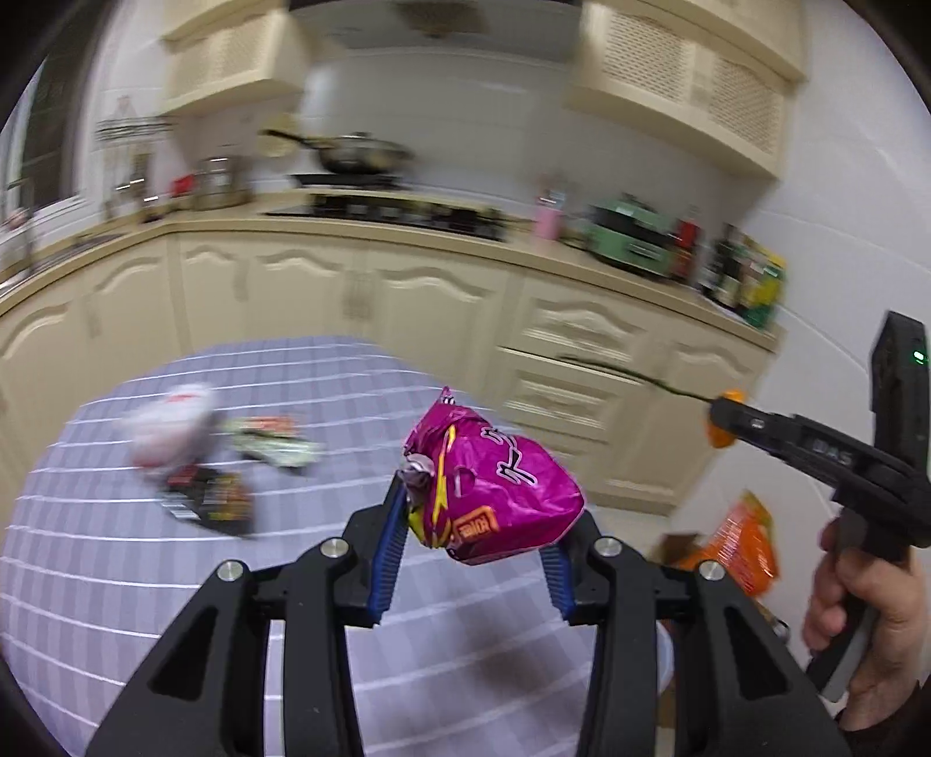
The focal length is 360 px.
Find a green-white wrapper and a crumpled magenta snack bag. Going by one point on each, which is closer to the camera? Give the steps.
Green-white wrapper: pixel (274, 443), depth ≈ 26.7 cm
Crumpled magenta snack bag: pixel (495, 495), depth ≈ 8.2 cm
Depths: 8.2 < 26.7
Closer to the camera: crumpled magenta snack bag
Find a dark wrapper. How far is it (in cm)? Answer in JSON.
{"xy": [210, 501], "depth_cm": 20.1}
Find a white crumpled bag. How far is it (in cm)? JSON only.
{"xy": [166, 425], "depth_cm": 20.6}
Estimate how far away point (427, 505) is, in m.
0.096
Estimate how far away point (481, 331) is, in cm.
91.6
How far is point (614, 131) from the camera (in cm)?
99.8
